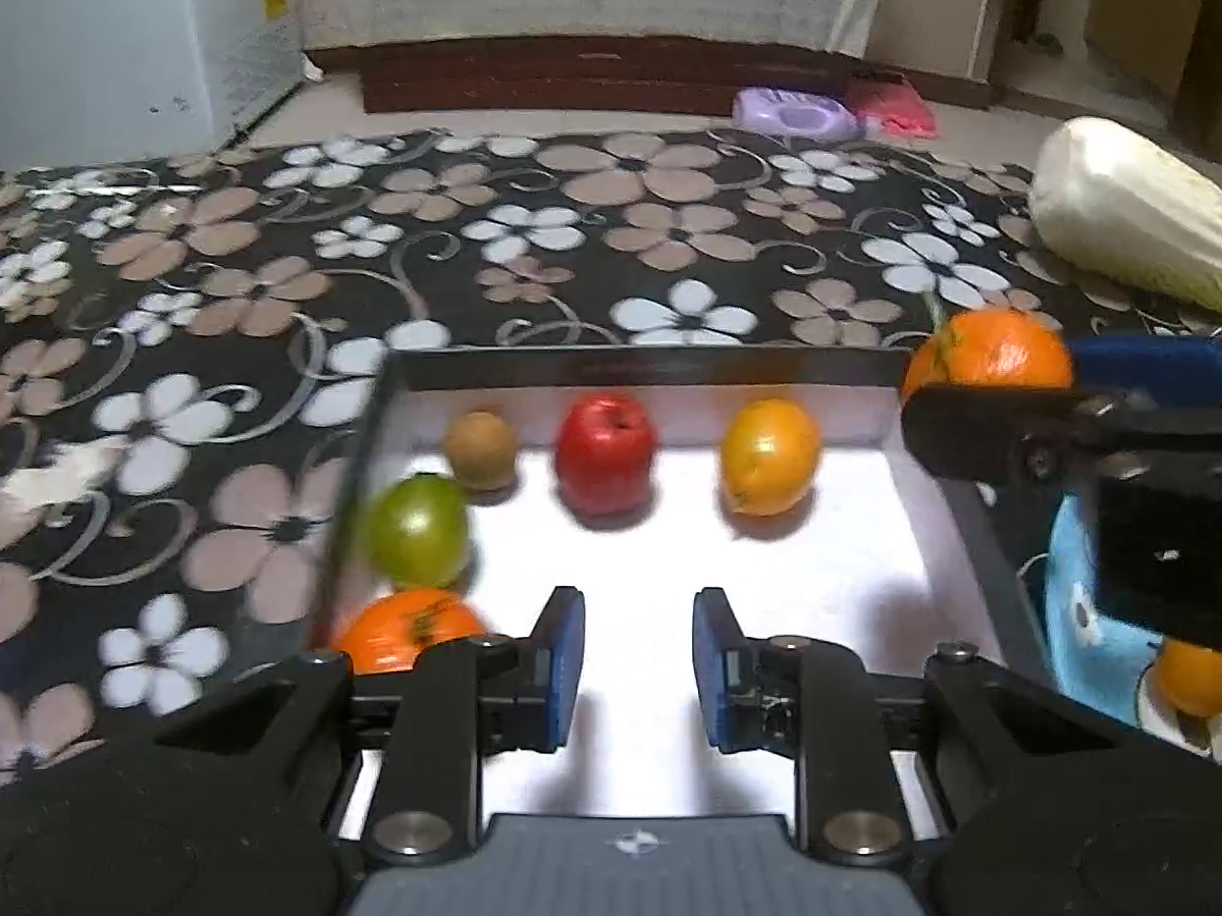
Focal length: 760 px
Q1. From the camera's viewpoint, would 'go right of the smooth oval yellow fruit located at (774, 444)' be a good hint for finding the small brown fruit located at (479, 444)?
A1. no

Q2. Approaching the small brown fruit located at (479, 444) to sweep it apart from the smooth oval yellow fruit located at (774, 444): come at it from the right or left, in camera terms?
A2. right

